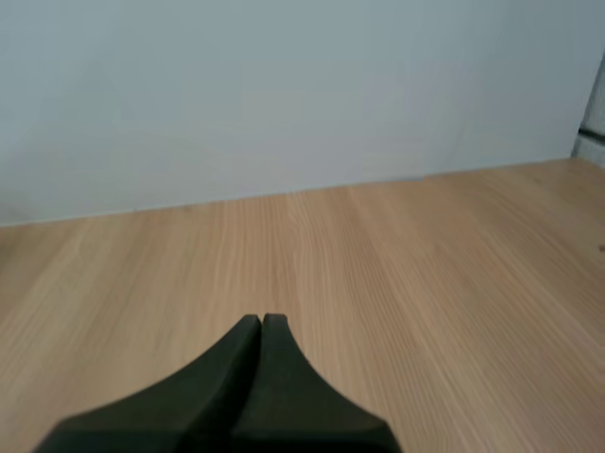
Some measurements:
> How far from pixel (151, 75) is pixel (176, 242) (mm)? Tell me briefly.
That's roughly 186 mm.
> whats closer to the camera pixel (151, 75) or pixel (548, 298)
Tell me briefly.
pixel (548, 298)
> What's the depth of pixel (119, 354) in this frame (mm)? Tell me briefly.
It's roughly 283 mm from the lens.
